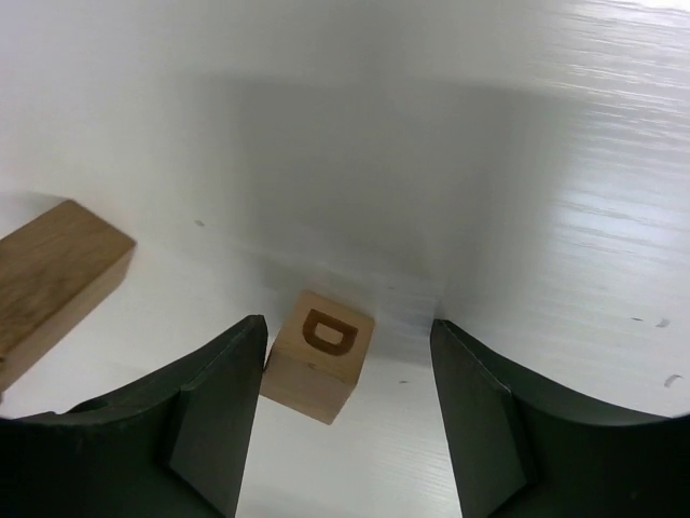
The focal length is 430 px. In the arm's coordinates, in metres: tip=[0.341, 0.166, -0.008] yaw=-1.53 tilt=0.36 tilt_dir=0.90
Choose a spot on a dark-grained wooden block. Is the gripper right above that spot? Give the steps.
Dark-grained wooden block: at (66, 259)
Where the gripper would land: (344, 325)
Gap right in the image ≈ -0.095 m
Gap up in the image ≈ 0.022 m
Image right, in the arm's axes = (cos(yaw), sin(yaw)) = (cos(-1.53), sin(-1.53)) = (0.041, -0.999)
Image up, in the arm's axes = (-sin(yaw), cos(yaw)) = (0.999, 0.041)
Move = gap right × image right + gap up × image up = -0.095 × (0.041, -0.999) + 0.022 × (0.999, 0.041) = (0.018, 0.096) m
Goal = tip + move = (0.341, 0.166) + (0.018, 0.096) = (0.359, 0.262) m
Distance to move = √(0.018² + 0.096²) = 0.098 m
Lined up (within 0.02 m)? 0.098 ≥ 0.02, so no
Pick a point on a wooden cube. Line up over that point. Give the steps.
Wooden cube: at (321, 342)
Where the gripper would land: (344, 325)
Gap right in the image ≈ -0.005 m
Gap up in the image ≈ 0.002 m
Image right, in the arm's axes = (cos(yaw), sin(yaw)) = (cos(-1.53), sin(-1.53)) = (0.041, -0.999)
Image up, in the arm's axes = (-sin(yaw), cos(yaw)) = (0.999, 0.041)
Move = gap right × image right + gap up × image up = -0.005 × (0.041, -0.999) + 0.002 × (0.999, 0.041) = (0.002, 0.005) m
Goal = tip + move = (0.341, 0.166) + (0.002, 0.005) = (0.343, 0.171) m
Distance to move = √(0.002² + 0.005²) = 0.005 m
Lined up already (within 0.02 m)? 0.005 < 0.02, so yes
